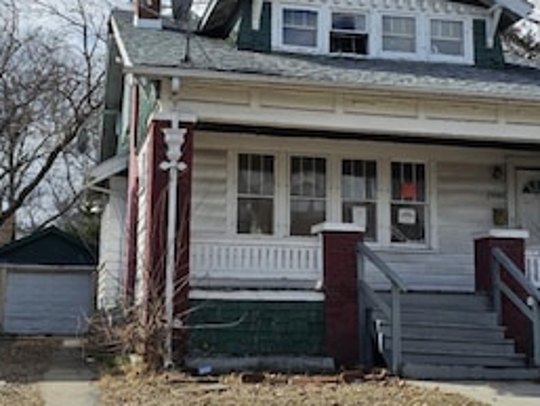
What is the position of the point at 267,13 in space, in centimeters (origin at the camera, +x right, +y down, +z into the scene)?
(-3, -335, 1616)

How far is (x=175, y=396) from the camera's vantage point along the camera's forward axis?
10747mm

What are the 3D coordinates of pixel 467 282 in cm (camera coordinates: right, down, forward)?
(357, 143, 1666)

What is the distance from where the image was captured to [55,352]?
20.0m

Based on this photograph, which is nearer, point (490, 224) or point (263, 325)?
point (263, 325)

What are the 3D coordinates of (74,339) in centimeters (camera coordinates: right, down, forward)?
(-573, 399, 2715)

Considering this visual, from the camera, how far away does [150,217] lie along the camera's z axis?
13.6m

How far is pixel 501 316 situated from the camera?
14.2 metres

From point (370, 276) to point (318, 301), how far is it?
247cm

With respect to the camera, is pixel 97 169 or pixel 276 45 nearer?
pixel 276 45

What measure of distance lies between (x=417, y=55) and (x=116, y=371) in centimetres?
768

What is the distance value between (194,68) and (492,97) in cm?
482

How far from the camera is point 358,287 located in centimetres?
1368

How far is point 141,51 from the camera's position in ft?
49.5

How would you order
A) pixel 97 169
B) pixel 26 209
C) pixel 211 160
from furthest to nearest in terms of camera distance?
1. pixel 26 209
2. pixel 97 169
3. pixel 211 160

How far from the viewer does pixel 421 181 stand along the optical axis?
17034mm

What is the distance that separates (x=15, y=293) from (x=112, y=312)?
14.6 meters

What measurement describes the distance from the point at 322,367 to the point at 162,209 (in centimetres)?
326

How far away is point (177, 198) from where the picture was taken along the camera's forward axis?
539 inches

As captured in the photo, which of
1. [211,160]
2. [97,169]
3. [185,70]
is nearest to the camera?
[185,70]

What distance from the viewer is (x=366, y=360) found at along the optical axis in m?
13.6

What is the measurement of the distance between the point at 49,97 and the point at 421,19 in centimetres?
1825

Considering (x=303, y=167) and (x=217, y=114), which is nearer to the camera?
(x=217, y=114)
